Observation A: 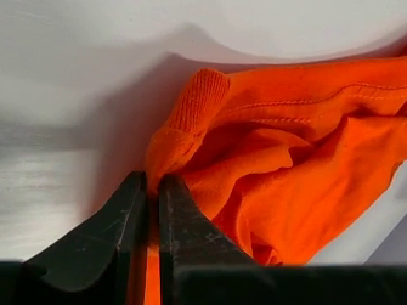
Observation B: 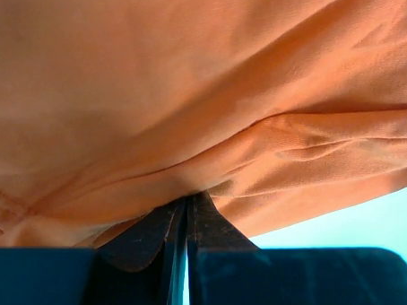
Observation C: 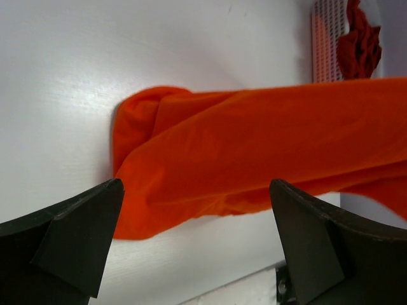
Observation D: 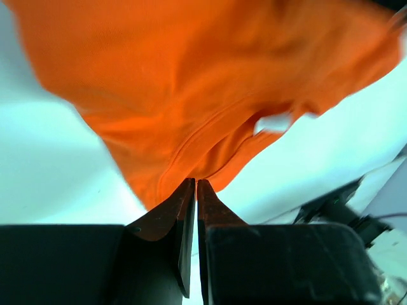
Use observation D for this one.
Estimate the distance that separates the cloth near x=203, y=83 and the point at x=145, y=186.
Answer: Approximately 4.2 inches.
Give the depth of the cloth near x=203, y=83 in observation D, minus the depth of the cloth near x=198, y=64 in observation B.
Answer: 4.0 inches.
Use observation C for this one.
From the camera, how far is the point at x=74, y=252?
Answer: Approximately 3.8 inches.
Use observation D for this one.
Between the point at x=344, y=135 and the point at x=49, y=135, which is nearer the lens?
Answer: The point at x=49, y=135.
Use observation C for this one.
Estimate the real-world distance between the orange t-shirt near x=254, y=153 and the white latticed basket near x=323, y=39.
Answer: Approximately 21.0 inches.
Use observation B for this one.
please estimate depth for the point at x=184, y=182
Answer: Approximately 4.6 inches.
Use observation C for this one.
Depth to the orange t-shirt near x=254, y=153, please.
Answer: Approximately 9.5 inches.
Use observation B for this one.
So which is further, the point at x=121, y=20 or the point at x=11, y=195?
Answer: The point at x=11, y=195.
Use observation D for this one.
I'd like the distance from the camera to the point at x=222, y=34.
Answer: Approximately 7.0 inches.
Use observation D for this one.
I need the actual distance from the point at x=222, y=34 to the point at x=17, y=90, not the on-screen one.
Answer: Approximately 5.2 inches.
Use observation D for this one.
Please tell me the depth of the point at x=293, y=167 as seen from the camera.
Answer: Approximately 14.0 inches.
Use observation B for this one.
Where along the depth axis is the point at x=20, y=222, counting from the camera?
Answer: Approximately 4.8 inches.
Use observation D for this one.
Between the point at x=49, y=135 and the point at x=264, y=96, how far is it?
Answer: Approximately 7.3 inches.
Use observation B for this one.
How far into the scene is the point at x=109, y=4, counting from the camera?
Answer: Approximately 3.0 inches.
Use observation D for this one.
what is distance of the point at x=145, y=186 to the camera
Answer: Approximately 9.0 inches.
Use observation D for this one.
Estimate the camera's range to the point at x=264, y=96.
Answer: Approximately 9.6 inches.
